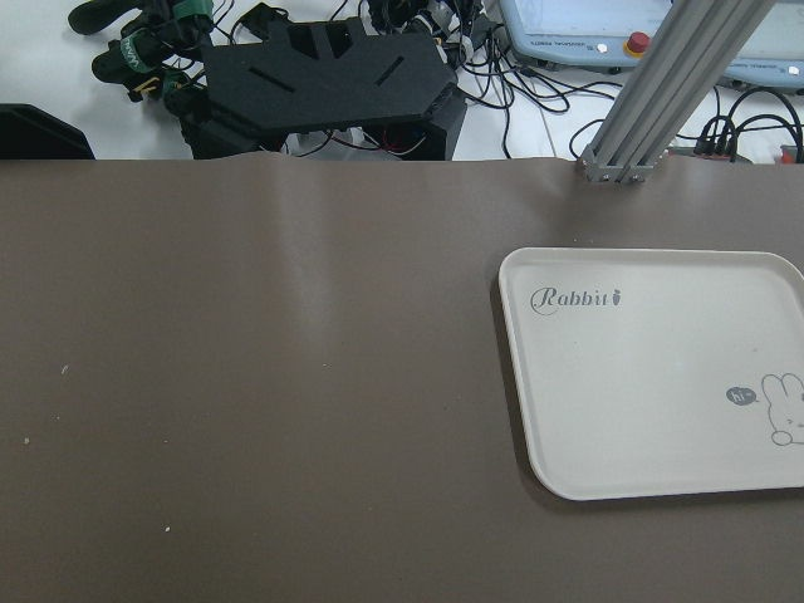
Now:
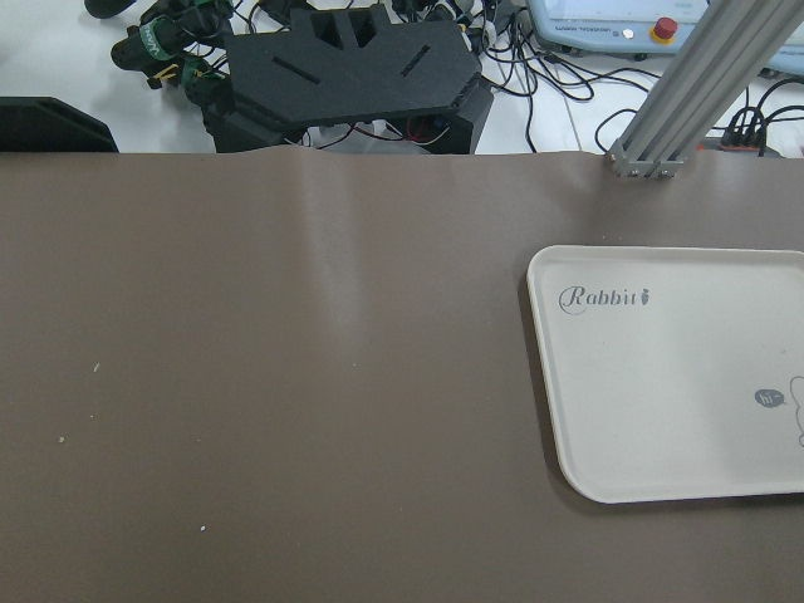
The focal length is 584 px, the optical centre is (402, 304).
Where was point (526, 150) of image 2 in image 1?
[501, 157]
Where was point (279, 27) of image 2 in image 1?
[259, 41]
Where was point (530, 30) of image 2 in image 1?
[507, 46]
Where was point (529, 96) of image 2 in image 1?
[506, 108]
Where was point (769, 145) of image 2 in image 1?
[740, 153]
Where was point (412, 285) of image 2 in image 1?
[384, 287]
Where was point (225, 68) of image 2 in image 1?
[203, 80]
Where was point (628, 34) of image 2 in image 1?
[602, 48]
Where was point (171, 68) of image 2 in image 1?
[152, 81]
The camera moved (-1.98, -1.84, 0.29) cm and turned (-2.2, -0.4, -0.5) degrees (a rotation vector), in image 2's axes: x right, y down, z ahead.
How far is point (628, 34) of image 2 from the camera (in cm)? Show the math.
In image 1: (602, 48)
Lens distortion: small
Corrected for the turn = (602, 48) rotated by (2.2, 0.4, 0.5) degrees = (613, 22)
Shift in x = 613 - 628 = -15 px
Pixels from centre = 613 - 402 = 211 px
Depth = (focal length * move right - pixels from centre * move ahead) / shift = (584 * (-1.98) - 211 * 0.29) / (-15) = (-1156.32 - 61.19) / (-15) = -1217.51 / (-15) = 81.2 cm
